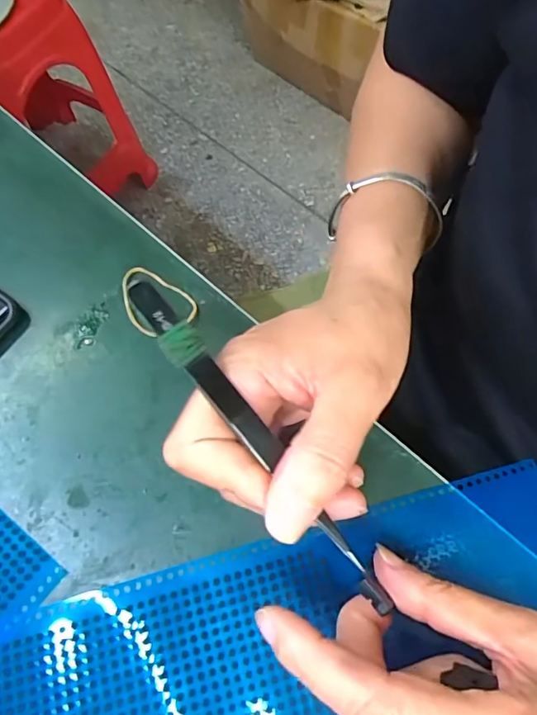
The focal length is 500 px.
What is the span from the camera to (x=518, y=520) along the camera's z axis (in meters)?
0.231

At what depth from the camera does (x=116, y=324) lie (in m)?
0.269

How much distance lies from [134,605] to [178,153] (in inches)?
50.30

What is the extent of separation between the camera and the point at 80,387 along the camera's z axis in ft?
0.836

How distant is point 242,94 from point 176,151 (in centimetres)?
28.3

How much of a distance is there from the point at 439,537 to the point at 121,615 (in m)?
0.147

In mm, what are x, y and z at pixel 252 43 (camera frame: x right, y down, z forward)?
(-45, -870, 1378)

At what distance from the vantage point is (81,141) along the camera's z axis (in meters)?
1.305

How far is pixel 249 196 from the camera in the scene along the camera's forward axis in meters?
1.241

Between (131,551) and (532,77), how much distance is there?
0.255 meters

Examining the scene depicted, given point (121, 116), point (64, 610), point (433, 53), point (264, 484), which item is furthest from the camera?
point (121, 116)

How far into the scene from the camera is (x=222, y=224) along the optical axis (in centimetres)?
120.9

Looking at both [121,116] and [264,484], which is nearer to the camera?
[264,484]

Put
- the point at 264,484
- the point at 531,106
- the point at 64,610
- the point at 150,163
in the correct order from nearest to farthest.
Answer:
the point at 264,484, the point at 531,106, the point at 64,610, the point at 150,163

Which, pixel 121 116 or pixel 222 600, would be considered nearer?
pixel 222 600

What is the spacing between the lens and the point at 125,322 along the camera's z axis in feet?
0.880

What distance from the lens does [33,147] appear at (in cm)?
31.1

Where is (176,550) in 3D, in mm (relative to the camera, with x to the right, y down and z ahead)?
(-42, 87, 224)

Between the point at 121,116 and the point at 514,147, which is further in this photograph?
the point at 121,116

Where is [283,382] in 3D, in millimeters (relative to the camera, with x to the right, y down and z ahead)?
(6, 9, 184)

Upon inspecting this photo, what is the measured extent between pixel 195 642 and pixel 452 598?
108 mm

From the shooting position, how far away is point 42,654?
0.688 ft
